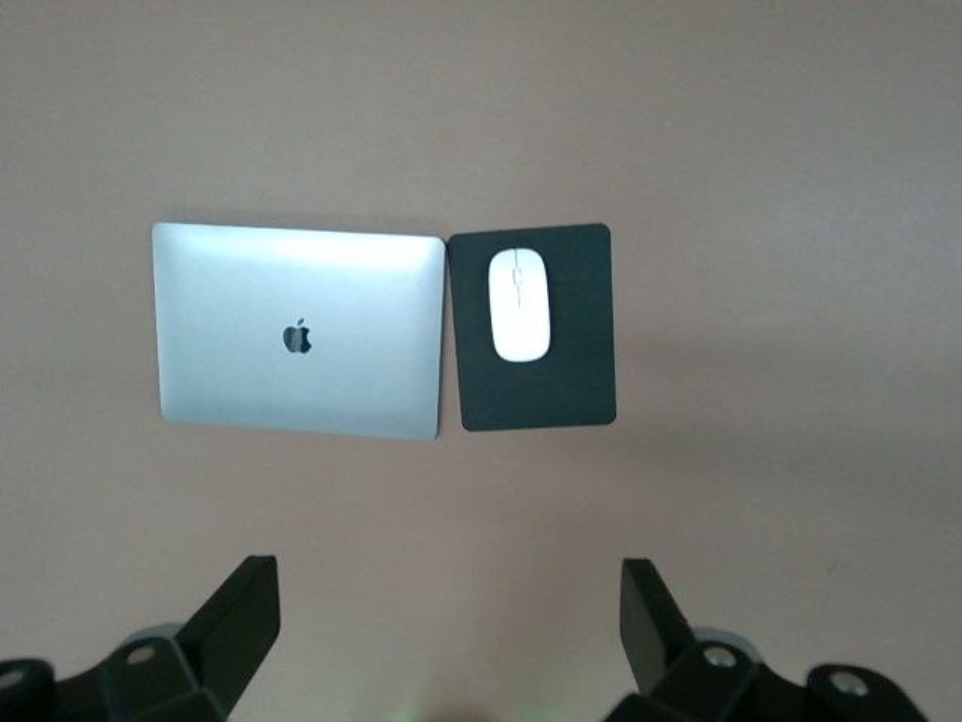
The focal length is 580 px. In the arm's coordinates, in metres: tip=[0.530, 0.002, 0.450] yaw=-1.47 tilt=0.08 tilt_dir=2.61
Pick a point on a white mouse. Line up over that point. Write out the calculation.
White mouse: pixel (516, 271)
Going straight down, the gripper lands at: (496, 361)
Gap right in the image ≈ 0.022 m
Gap up in the image ≈ 0.093 m
Image right, in the arm's axes = (cos(yaw), sin(yaw)) = (cos(-1.47), sin(-1.47)) = (0.101, -0.995)
Image up, in the arm's axes = (-sin(yaw), cos(yaw)) = (0.995, 0.101)
Move = gap right · image right + gap up · image up = 0.022 · (0.101, -0.995) + 0.093 · (0.995, 0.101) = (0.095, -0.012) m
New position = tip + move = (0.530, 0.002) + (0.095, -0.012) = (0.625, -0.010) m
Distance to move = √(0.095² + (-0.012)²) = 0.096 m
Lined up to begin with (within 0.02 m)? 0.096 ≥ 0.02, so no
